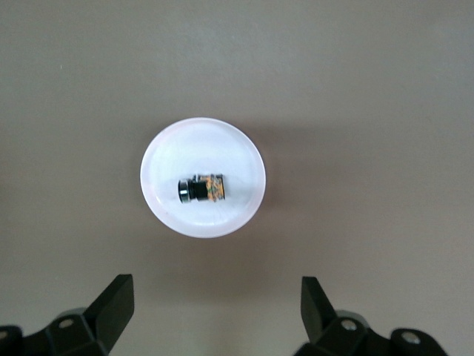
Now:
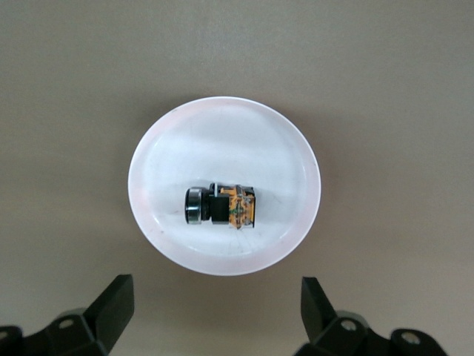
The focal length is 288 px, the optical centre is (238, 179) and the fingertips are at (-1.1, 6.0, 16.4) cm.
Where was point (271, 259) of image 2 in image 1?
[242, 221]
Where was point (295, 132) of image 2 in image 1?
[243, 136]
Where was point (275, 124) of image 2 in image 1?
[231, 132]
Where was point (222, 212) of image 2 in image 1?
[203, 192]
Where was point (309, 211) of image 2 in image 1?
[260, 185]
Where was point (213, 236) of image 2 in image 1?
[201, 210]
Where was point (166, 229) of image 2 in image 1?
[169, 210]
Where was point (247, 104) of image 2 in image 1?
[211, 122]
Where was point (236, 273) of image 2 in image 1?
[221, 234]
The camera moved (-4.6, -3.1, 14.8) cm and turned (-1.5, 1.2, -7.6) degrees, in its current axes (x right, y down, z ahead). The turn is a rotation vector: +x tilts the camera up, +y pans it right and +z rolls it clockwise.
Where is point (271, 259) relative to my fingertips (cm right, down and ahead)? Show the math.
In image 1: (242, 221)
Lens distortion: small
Corrected for the turn = (242, 221) rotated by (1.5, -1.2, 7.6) degrees = (231, 213)
Disparity in y = 213 - 259 = -46 px
Pixels from centre = 213 - 179 = 34 px
Depth = (focal length × move down - pixels from centre × move ahead) / disparity = (288 × (-3.1) - 34 × 14.8) / (-46) = (-892.8 - 503.2) / (-46) = -1396 / (-46) = 30.3 cm
Right of the camera ≈ 3.5 cm
Down from the camera ≈ 8.6 cm
From the fingertips = (right, down, depth) - fingertips = (3.5, 8.6, 30.3) - (-1.1, 6.0, 16.4) = (4.6, 2.6, 13.9) cm
Between the fingers? no
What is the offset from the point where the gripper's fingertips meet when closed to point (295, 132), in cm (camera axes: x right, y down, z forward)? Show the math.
In image 1: (243, 136)
Lens distortion: small
Corrected for the turn = (243, 136) rotated by (1.5, -1.2, 7.6) degrees = (243, 129)
Disparity in x = 243 - 295 = -52 px
Pixels from centre = 243 - 238 = 5 px
Depth = (focal length × move right - pixels from centre × move ahead) / disparity = (288 × (-4.6) - 5 × 14.8) / (-52) = (-1324.8 - 74) / (-52) = -1398.8 / (-52) = 26.9 cm
Right of the camera = (x - centre x) × depth / focal length = (295 - 238) × 26.9 / 288 = 5.3 cm
Down from the camera = (y - centre y) × depth / focal length = (132 - 179) × 26.9 / 288 = -4.4 cm
From the fingertips = (right, down, depth) - fingertips = (5.3, -4.4, 26.9) - (-1.1, 6.0, 16.4) = (6.4, -10.4, 10.5) cm
Between the fingers? no
